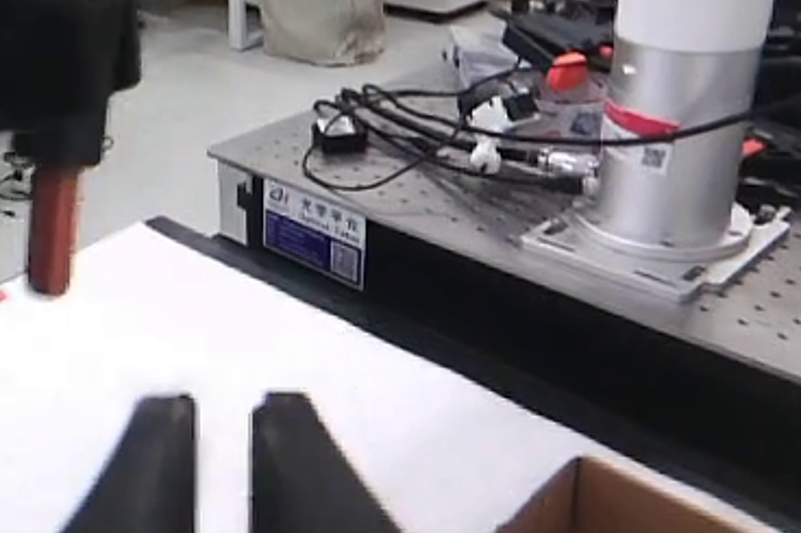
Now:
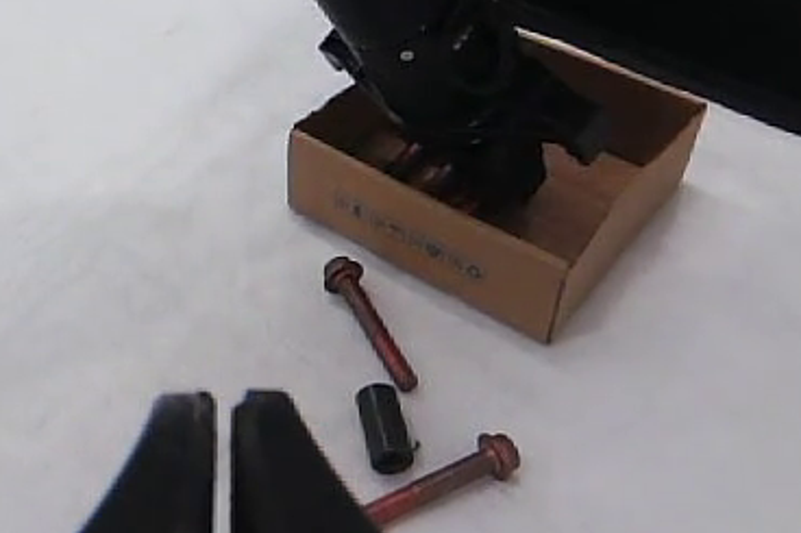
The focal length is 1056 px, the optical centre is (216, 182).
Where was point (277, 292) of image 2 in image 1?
out of view
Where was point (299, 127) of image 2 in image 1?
out of view
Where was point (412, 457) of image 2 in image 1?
out of view
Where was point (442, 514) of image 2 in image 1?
out of view
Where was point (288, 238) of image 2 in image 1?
out of view
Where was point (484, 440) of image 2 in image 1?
out of view
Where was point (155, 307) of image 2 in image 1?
out of view
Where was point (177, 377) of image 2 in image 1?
out of view
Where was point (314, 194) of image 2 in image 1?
out of view
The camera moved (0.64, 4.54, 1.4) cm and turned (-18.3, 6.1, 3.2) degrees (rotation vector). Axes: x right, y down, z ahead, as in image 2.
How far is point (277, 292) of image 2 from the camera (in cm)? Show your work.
In image 1: out of view, so can't triangulate
Estimated depth ~ 50.4 cm
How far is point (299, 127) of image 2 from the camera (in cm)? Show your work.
In image 1: out of view, so can't triangulate
Estimated depth ~ 51.8 cm
